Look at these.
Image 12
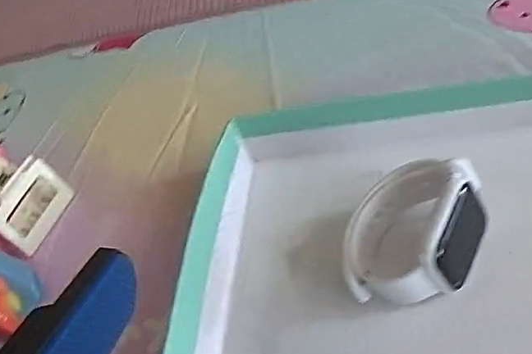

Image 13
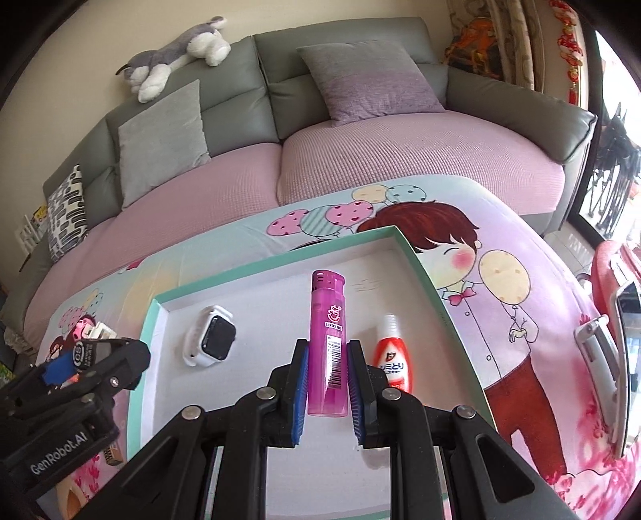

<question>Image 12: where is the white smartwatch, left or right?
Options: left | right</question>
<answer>right</answer>
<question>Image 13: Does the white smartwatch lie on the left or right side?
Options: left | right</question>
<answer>left</answer>
